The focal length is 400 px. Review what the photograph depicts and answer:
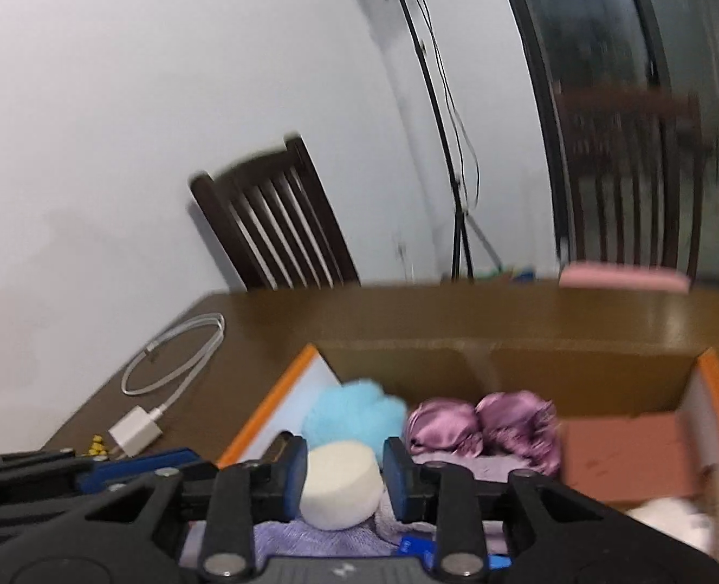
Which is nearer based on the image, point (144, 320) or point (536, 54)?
point (144, 320)

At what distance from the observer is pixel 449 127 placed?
1559mm

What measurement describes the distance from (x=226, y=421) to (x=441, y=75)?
60.85 inches

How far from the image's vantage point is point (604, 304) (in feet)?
1.300

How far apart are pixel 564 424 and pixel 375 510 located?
0.139m

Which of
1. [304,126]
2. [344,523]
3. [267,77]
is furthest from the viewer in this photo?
[304,126]

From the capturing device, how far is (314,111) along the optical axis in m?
1.136

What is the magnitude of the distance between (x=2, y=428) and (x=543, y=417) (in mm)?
687

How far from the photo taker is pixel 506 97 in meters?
1.445

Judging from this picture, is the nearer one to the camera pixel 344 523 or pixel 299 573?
pixel 299 573

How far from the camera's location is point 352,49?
1.345 m

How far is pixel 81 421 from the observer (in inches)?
19.07

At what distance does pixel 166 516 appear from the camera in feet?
0.216

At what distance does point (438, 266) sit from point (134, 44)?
5.397 ft

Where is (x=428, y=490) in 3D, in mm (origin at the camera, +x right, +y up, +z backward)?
(18, -49, -91)

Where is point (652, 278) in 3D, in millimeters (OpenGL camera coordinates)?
(723, 64, -806)

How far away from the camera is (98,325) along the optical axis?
0.576m

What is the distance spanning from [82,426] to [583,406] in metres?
0.630

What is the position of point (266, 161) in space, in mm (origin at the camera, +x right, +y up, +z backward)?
(-213, 313, -899)

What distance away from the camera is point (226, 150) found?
2.761 ft

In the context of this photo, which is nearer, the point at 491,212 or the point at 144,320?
the point at 144,320

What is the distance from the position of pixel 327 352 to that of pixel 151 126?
0.624 meters

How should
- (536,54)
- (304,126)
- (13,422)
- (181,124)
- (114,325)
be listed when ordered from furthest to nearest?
(536,54)
(304,126)
(181,124)
(114,325)
(13,422)
